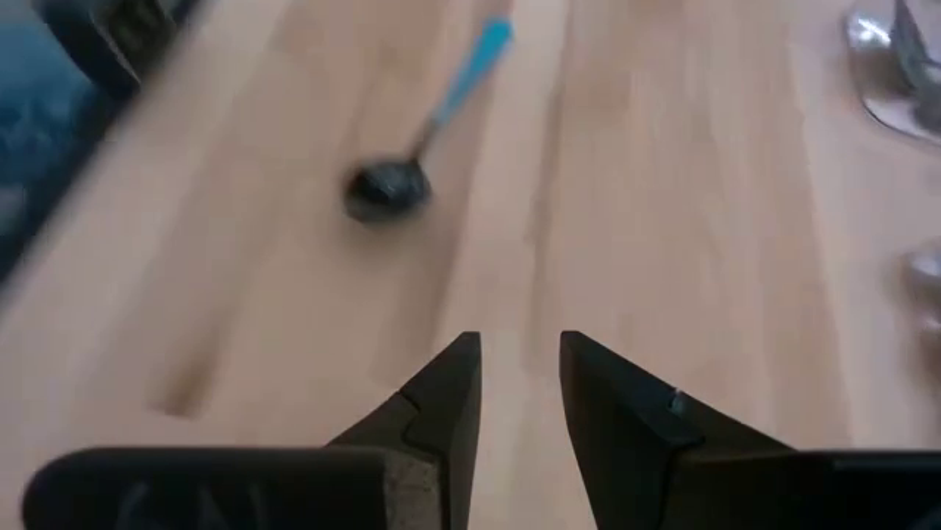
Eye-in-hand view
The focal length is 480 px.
[request] Up or down from the gripper's aim in the wrist cam: how far to the spoon at 419,149?
A. 22 millimeters up
B. 22 millimeters down
[reply] A. 22 millimeters up
[request] Advance the TCP 300 millimeters along its approach direction: would it remain short of the spoon at 419,149?
A. No
B. Yes
[reply] A. No
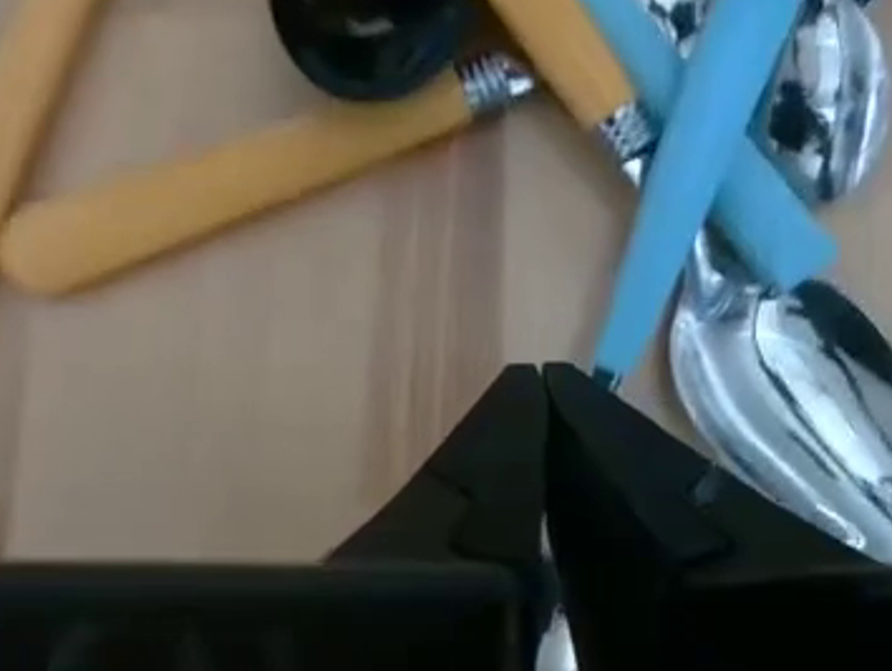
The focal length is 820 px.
[request] Advance the TCP 20 millimeters along its approach direction: would it remain short of the light-blue handle at 618,356?
A. Yes
B. No
[reply] A. Yes
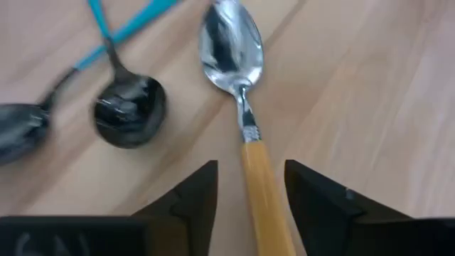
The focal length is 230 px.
[request] Advance the TCP 40 millimeters along its approach direction: would it remain short of the orange-handled spoon at 244,128?
A. No
B. Yes
[reply] A. No
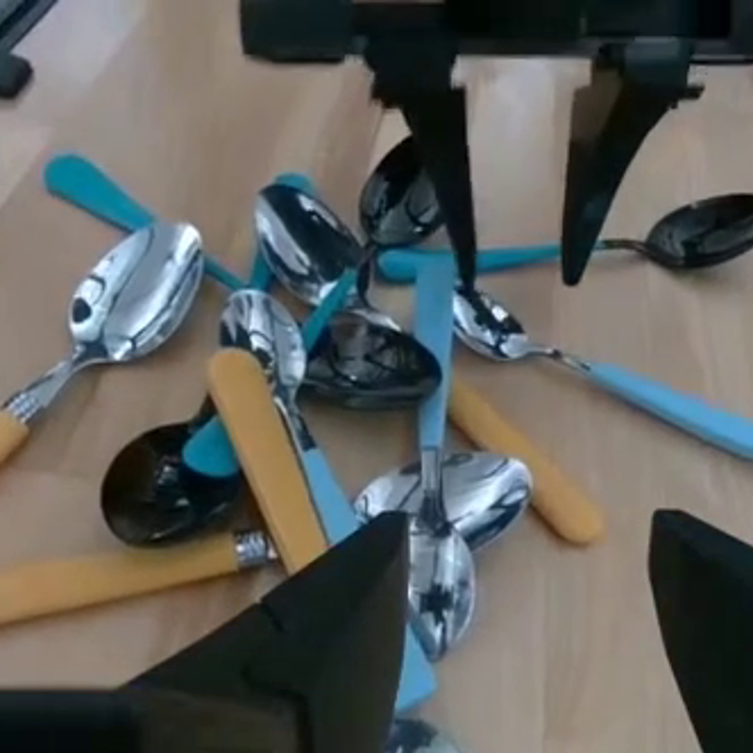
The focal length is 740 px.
[request] Advance the TCP 350 millimeters along its approach direction: would it remain short of the black-bowled spoon at 706,232?
A. No
B. Yes
[reply] A. No
